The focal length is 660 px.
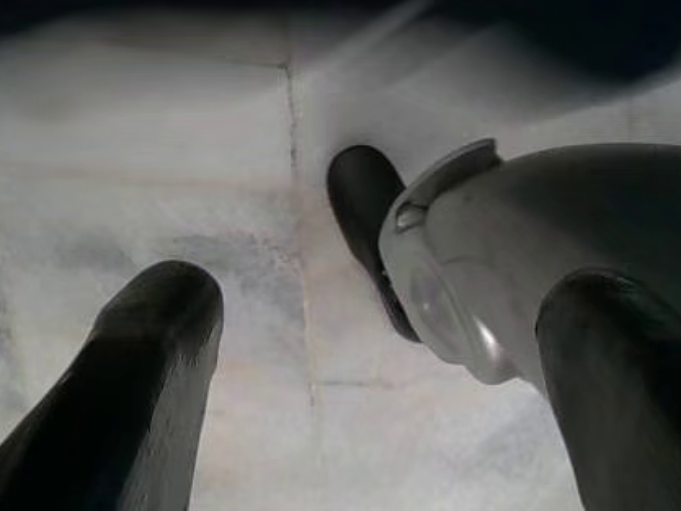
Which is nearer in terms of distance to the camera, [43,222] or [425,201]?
[425,201]

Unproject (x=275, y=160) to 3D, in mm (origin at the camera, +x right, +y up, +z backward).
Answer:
(-59, 84, -589)

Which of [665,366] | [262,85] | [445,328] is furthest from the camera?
[262,85]

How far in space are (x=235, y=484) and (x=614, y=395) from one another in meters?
0.60

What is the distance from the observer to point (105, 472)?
0.186 feet

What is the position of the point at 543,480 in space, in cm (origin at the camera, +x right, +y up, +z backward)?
(20.2, -22.6, -65.1)

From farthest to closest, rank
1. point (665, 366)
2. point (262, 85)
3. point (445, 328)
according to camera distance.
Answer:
point (262, 85) > point (445, 328) > point (665, 366)

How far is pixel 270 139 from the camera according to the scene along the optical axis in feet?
1.92

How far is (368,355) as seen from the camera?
0.62 metres

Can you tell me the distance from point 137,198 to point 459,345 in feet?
1.27

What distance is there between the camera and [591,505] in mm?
89

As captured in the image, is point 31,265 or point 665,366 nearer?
point 665,366

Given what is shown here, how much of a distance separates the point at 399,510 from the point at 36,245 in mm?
429

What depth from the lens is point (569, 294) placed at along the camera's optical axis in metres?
0.10

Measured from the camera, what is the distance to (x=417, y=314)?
0.35m

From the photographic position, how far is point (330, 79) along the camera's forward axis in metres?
0.58

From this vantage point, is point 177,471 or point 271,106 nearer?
point 177,471

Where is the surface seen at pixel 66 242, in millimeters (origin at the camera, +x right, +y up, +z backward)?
(-248, 12, -588)

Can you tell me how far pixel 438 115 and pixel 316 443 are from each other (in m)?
0.33

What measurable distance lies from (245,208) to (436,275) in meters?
0.33

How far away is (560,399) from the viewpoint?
0.331 ft

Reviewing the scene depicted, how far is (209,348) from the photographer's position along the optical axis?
10.1cm
